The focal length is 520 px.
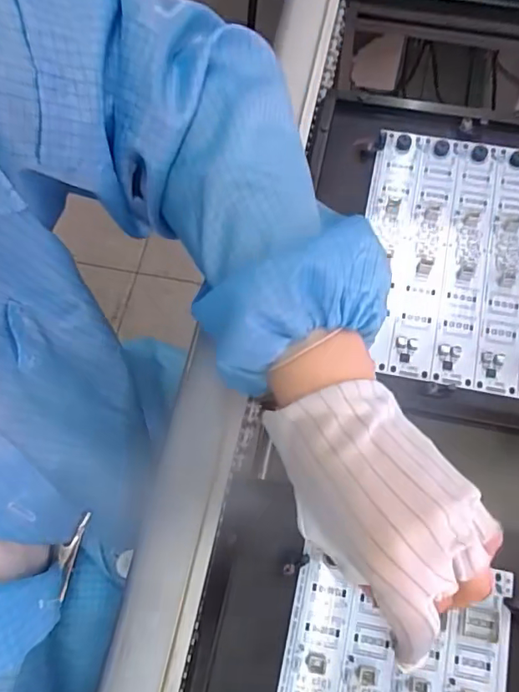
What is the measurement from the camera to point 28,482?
0.25m

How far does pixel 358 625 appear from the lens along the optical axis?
29.6 cm

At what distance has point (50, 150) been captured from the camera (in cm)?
24.8

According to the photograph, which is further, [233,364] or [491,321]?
[491,321]

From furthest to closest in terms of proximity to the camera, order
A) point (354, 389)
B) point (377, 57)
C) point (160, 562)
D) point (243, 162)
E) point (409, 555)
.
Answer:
point (377, 57) > point (160, 562) > point (243, 162) > point (354, 389) > point (409, 555)

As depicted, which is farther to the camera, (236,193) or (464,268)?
(464,268)

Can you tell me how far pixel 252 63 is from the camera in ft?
0.99

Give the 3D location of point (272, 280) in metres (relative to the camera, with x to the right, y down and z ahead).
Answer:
(0.007, -0.027, 0.234)

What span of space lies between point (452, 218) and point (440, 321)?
8.8cm

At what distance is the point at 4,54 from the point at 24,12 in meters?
0.03

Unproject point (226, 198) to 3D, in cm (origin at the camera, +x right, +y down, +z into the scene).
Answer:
(-1.6, -7.3, 27.8)

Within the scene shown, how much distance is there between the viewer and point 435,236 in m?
0.41

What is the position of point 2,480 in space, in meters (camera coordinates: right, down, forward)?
(-0.118, 0.063, 0.237)

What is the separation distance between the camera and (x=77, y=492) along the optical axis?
29.7 centimetres

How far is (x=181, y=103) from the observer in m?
0.28

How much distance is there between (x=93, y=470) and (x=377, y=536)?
17.6 centimetres

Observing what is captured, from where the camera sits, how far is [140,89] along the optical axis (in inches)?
10.54

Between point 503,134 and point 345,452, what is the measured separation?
33.9 centimetres

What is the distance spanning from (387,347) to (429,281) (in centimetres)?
6.4

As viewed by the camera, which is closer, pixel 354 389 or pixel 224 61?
pixel 354 389

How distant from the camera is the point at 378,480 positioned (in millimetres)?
227

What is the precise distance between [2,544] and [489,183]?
420 mm

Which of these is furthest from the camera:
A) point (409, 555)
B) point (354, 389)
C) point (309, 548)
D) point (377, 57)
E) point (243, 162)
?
point (377, 57)
